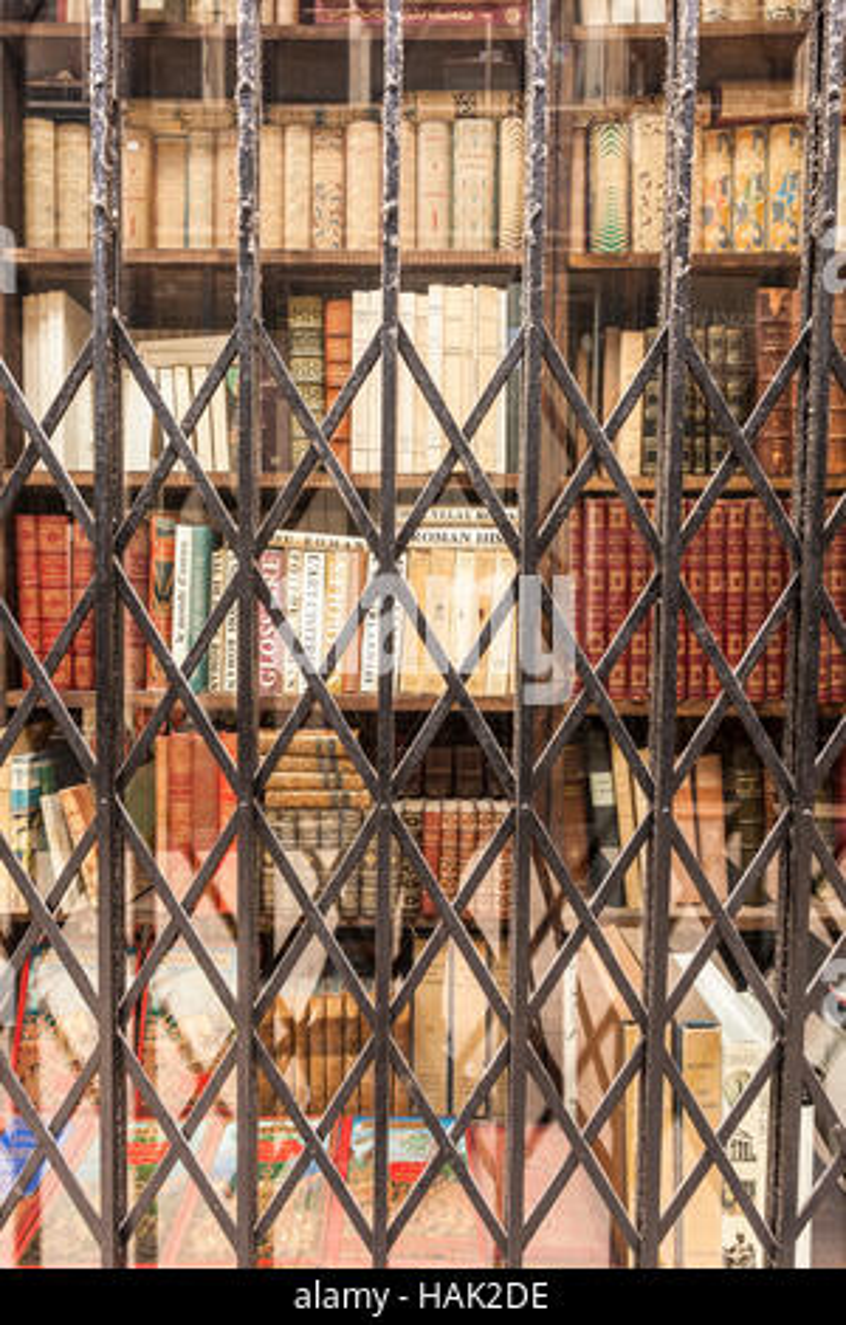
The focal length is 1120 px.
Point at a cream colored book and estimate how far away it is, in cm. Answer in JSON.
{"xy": [635, 415], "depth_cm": 142.0}
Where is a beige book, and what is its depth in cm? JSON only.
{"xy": [432, 1030], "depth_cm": 145.7}
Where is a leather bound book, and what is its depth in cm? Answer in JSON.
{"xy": [757, 593], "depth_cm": 142.3}
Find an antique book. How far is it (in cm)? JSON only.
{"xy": [328, 187], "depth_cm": 141.1}
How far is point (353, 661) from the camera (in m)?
1.412
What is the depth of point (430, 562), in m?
1.405
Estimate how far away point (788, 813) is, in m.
1.395
